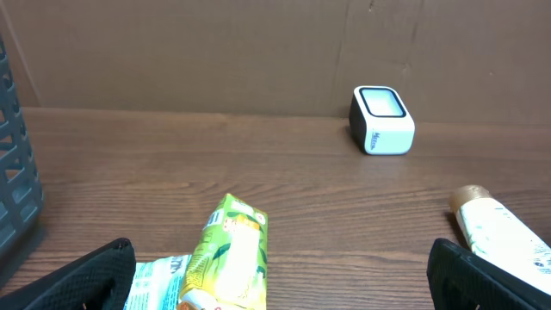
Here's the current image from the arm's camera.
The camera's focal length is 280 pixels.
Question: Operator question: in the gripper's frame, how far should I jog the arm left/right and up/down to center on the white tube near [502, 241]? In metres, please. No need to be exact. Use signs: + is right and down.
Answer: [0.23, 0.13]

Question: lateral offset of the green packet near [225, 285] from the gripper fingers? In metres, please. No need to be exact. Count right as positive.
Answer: -0.04

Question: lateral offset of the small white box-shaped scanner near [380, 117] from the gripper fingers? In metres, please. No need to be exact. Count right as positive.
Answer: 0.18

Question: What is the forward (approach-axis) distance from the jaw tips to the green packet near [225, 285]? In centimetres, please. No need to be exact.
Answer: 8

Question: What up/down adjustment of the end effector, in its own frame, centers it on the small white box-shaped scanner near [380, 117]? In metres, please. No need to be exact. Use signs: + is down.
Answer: 0.08

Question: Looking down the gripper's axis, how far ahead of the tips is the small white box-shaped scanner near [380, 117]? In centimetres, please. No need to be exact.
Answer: 39

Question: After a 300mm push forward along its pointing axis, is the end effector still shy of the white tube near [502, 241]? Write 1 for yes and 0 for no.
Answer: 0

